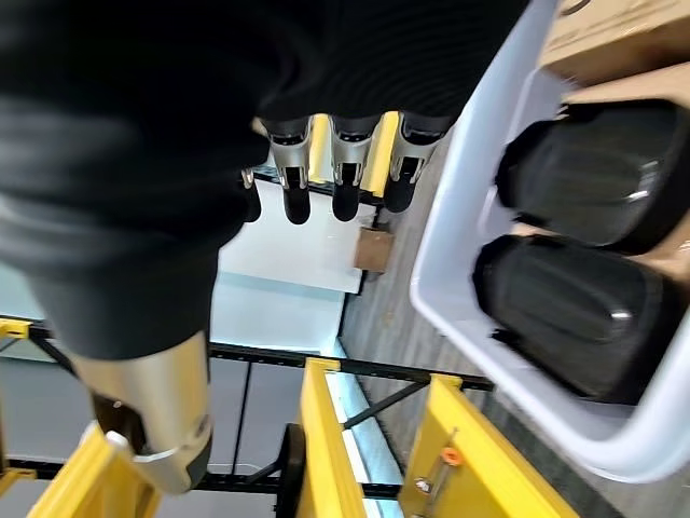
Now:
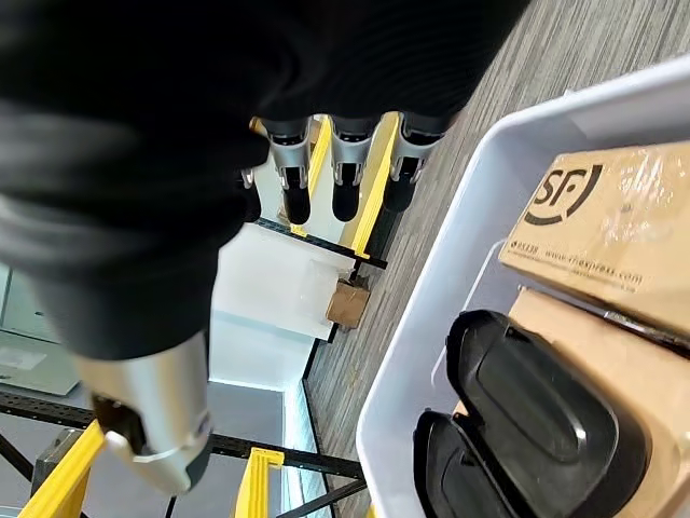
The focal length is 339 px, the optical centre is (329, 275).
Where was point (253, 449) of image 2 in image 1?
[309, 359]
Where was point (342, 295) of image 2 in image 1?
[366, 240]
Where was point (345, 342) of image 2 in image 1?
[375, 290]
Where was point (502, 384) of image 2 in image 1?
[560, 180]
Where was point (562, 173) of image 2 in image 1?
out of view
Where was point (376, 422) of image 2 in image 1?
[430, 282]
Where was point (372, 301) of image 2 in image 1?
[397, 242]
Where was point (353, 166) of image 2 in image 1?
on the gripper
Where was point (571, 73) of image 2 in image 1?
out of view
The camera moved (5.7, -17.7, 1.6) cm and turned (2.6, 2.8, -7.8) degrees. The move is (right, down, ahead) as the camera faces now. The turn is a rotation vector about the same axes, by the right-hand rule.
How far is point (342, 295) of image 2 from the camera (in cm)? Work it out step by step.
Match in image 1: (366, 240)
Lens distortion: small
Corrected for the turn = (366, 240) rotated by (-2.6, -2.8, 7.8) degrees = (353, 260)
Parallax in y = 260 - 295 = -35 px
Pixels from centre = 260 - 275 = -15 px
Depth = (focal length · move down - pixels from centre · move ahead) / parallax = (339 · (-17.7) - (-15) · 1.6) / (-35) = (-6000.3 - (-24)) / (-35) = -5976.3 / (-35) = 170.8 cm
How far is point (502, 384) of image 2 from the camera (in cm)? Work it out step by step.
Match in image 1: (560, 180)
Lens distortion: small
Corrected for the turn = (560, 180) rotated by (-2.6, -2.8, 7.8) degrees = (544, 229)
Parallax in y = 229 - 384 = -155 px
Pixels from centre = 229 - 275 = -46 px
Depth = (focal length · move down - pixels from centre · move ahead) / parallax = (339 · (-17.7) - (-46) · 1.6) / (-155) = (-6000.3 - (-73.6)) / (-155) = -5926.7 / (-155) = 38.2 cm
